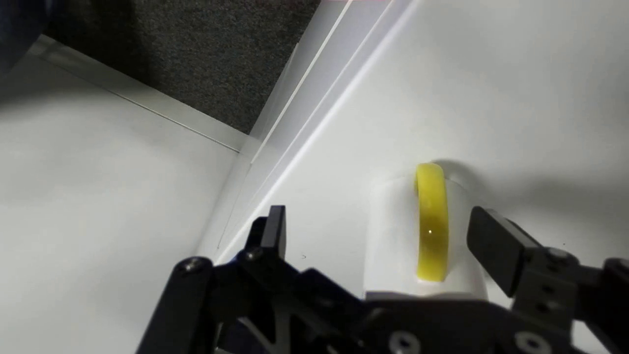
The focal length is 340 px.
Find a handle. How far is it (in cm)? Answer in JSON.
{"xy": [432, 223], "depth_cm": 18.3}
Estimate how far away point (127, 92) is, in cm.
134.4
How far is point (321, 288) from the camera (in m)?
0.094
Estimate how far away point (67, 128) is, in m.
1.197
